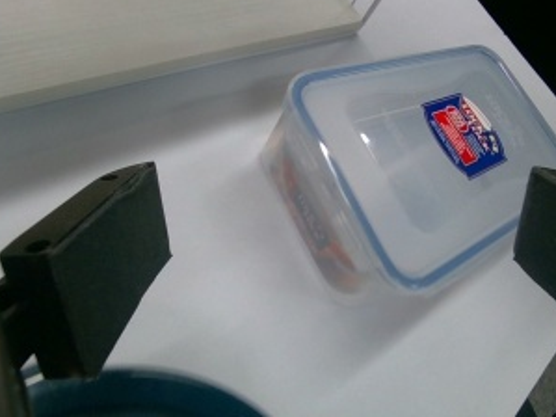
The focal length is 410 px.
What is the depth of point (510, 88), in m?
0.289
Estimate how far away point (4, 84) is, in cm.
19.5
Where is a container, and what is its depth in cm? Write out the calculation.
Location: (404, 166)
Edges: (347, 68), (477, 263)
Span in pixels = sqrt((477 - 347)**2 + (263 - 68)**2) = 234 px
True span ~ 12.3 cm
Distance = focal length * true span / span in pixels = 410 * 12.3 / 234 = 21.6 cm
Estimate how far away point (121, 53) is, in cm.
23.0
